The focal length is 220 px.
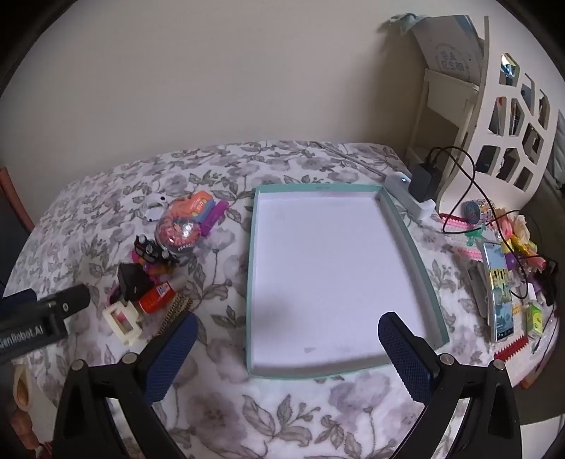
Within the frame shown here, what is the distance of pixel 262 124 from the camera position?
51.8cm

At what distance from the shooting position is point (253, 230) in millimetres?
297

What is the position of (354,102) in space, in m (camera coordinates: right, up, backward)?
(0.181, 0.394, -0.467)

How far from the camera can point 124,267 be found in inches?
9.43

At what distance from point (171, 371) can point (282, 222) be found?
0.287 metres

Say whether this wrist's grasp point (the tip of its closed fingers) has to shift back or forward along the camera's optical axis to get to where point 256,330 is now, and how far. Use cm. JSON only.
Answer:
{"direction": "forward", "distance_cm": 10.7}

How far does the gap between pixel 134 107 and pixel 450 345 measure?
0.892m

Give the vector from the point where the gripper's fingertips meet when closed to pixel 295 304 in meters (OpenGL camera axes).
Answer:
(0.010, -0.031, -0.127)

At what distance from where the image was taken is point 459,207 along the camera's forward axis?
1.214 feet

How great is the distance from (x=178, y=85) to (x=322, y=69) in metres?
0.381

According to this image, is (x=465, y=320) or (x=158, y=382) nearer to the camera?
(x=158, y=382)

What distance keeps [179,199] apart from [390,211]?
0.377 metres

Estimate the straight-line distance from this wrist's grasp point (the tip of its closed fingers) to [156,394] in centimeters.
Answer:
9.0

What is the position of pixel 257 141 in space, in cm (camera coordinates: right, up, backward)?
(-8.0, 29.6, -54.4)

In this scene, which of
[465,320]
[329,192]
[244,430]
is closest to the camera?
[244,430]

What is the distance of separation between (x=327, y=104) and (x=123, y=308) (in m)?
0.618

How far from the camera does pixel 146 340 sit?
0.221m

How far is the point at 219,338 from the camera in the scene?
0.757 feet

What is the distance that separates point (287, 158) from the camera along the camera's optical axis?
1.550ft

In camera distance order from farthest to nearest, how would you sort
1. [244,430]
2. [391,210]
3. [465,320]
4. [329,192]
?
1. [329,192]
2. [391,210]
3. [465,320]
4. [244,430]

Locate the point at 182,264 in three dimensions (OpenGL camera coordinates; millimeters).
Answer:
(-153, -23, -296)

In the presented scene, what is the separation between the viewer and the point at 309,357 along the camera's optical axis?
21.5 centimetres

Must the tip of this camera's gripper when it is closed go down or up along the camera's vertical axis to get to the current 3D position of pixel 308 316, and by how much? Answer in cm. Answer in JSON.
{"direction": "down", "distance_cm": 4.2}

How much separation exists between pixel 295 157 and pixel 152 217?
34.1 cm

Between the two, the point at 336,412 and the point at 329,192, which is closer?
the point at 336,412

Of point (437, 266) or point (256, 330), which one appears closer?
point (256, 330)

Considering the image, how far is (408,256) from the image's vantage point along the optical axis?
290mm
